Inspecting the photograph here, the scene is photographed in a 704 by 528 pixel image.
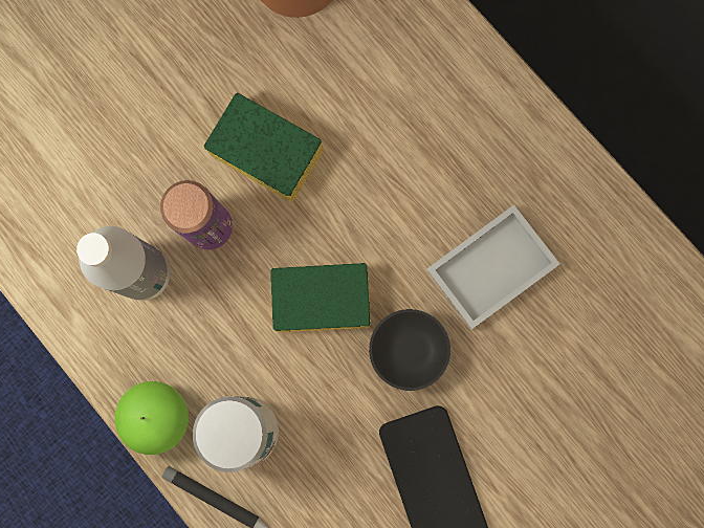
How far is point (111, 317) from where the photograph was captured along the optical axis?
1.224 meters

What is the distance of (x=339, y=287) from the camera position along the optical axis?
118.3cm

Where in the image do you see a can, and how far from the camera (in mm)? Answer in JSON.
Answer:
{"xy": [235, 433], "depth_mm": 1092}

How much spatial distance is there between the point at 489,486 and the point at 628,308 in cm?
24.0

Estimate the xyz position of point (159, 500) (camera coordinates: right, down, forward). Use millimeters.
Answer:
(-341, 419, 1968)

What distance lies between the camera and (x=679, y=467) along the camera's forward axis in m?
1.175

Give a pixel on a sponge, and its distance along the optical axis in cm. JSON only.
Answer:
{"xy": [321, 298], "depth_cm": 118.2}

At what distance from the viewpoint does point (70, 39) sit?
1265mm

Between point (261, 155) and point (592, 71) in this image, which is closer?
point (261, 155)

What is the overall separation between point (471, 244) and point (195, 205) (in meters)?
0.308

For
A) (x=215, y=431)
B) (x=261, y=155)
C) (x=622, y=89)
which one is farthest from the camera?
(x=622, y=89)

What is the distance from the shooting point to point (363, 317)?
1178 mm

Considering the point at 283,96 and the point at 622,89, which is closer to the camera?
the point at 283,96

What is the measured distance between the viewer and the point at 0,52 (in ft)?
4.159

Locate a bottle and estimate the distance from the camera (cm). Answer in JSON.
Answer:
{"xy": [123, 263], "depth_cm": 106.8}

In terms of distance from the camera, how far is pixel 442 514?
1173mm

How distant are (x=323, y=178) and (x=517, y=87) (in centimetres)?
23.6

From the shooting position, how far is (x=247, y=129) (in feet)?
3.938

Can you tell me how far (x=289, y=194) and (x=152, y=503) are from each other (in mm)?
967

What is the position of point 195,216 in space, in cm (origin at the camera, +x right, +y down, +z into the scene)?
(-15.4, -4.7, 109.6)
